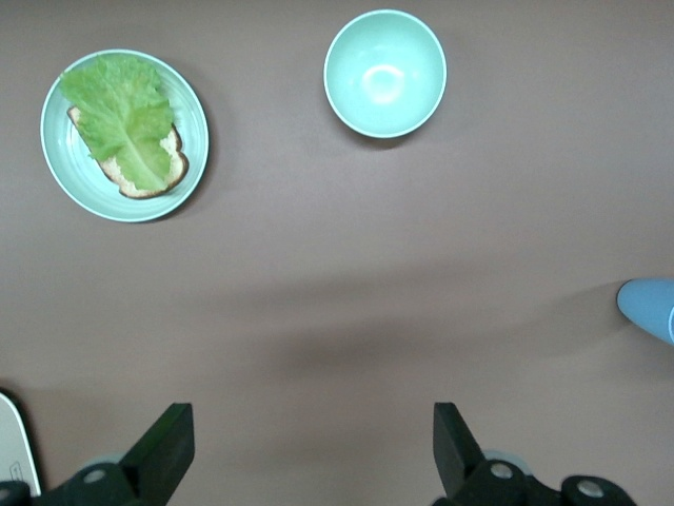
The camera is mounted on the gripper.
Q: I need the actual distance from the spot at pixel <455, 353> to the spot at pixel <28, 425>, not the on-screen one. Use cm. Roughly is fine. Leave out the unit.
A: 59
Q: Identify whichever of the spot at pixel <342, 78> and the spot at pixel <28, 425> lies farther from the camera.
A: spot at pixel <28, 425>
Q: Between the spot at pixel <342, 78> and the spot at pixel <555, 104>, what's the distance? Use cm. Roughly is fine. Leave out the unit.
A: 27
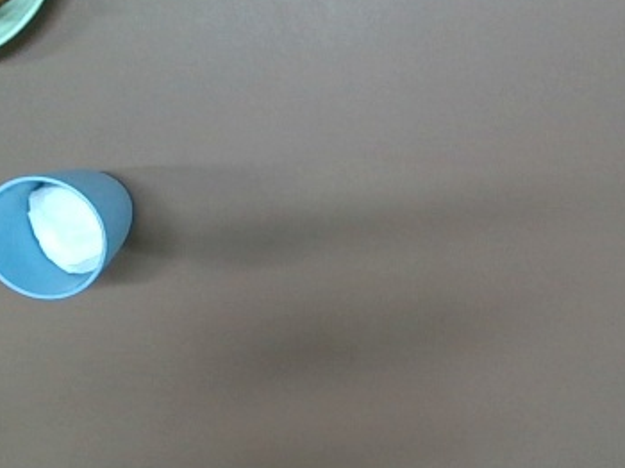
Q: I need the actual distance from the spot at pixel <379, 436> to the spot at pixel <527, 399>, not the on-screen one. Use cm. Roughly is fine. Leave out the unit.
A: 13
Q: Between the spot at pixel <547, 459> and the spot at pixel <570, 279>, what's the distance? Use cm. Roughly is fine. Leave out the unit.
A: 17
